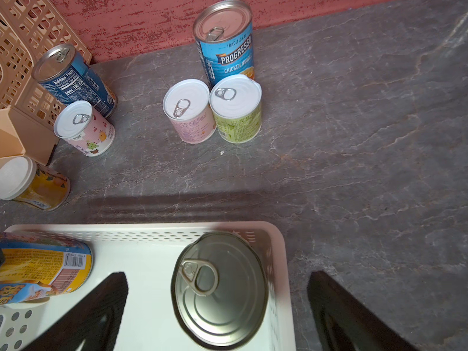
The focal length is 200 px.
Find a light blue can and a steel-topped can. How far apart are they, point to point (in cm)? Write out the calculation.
Light blue can: pixel (224, 22), depth ≈ 28.1 cm
Steel-topped can: pixel (62, 72), depth ≈ 32.3 cm
Gap in the image plane ≈ 26.7 cm
Depth gap = 32.3 - 28.1 = 4.2 cm
Total distance = √(gap in the image plane² + depth gap²) = √(26.7² + 4.2²) = 27.0 cm
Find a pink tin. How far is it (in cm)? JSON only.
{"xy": [82, 127], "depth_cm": 33.2}
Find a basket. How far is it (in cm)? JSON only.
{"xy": [140, 250], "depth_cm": 28.3}
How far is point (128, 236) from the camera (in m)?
0.248
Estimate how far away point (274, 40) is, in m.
0.399
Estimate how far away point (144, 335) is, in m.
0.240
